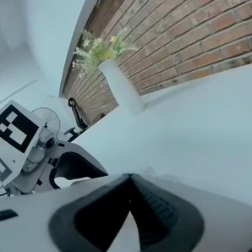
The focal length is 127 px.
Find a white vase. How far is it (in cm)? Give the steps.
Location: (123, 88)
Edges: (112, 93), (129, 81)
Size in pixels = √((129 - 112)² + (93 - 81)²) = 21 px
Physical size ≈ 7.8 cm
Distance from the camera = focal length × physical size / size in pixels = 127 × 7.8 / 21 = 47.2 cm
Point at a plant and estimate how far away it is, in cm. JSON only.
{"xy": [100, 48], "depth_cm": 43.2}
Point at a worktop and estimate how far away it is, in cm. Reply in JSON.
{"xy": [204, 124], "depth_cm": 21.7}
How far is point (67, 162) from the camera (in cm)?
20.5
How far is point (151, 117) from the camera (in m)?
0.385
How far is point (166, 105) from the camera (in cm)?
39.6
